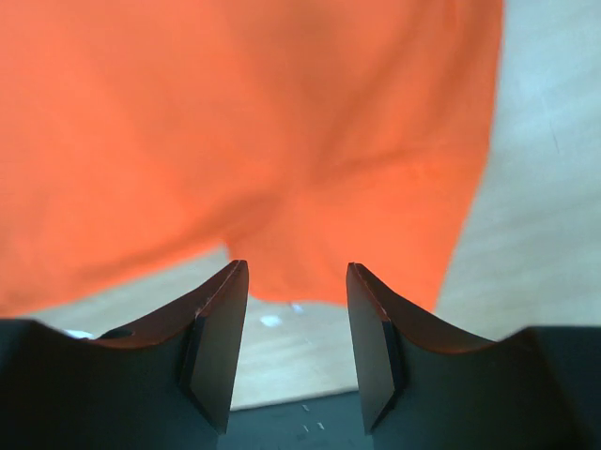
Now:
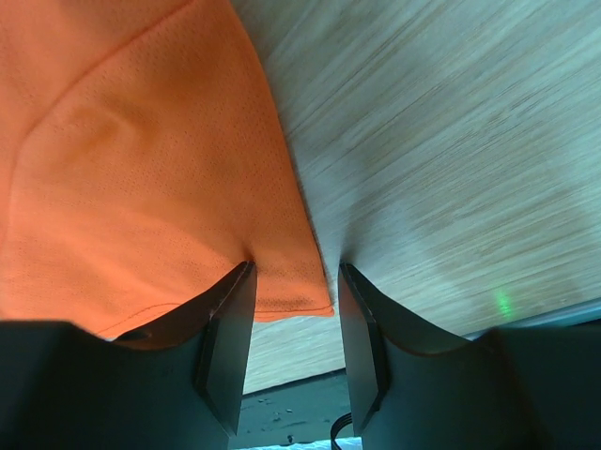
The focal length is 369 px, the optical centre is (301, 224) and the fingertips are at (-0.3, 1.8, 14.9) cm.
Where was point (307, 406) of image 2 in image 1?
[346, 419]
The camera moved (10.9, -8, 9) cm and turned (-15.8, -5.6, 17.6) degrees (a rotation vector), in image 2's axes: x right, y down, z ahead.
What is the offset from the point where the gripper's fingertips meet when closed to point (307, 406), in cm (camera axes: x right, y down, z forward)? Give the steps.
In image 1: (346, 419)
Lens distortion: small
Corrected for the turn = (346, 419) rotated by (15.8, 5.6, -17.6) degrees = (415, 281)
Parallax in y = 281 - 406 = -125 px
Pixels from centre = 281 - 224 = 57 px
Depth = (focal length * move down - pixels from centre * move ahead) / parallax = (369 * (-8) - 57 * 9) / (-125) = (-2952 - 513) / (-125) = -3465 / (-125) = 27.7 cm
Right of the camera = (x - centre x) * depth / focal length = (307 - 301) * 27.7 / 369 = 0.5 cm
Down from the camera = (y - centre y) * depth / focal length = (406 - 224) * 27.7 / 369 = 13.7 cm
Offset = (right, down, depth) - fingertips = (0.5, 13.7, 27.7) - (-0.3, 1.8, 14.9) = (0.8, 11.9, 12.8) cm
Would the fingertips close on that exact spot? no
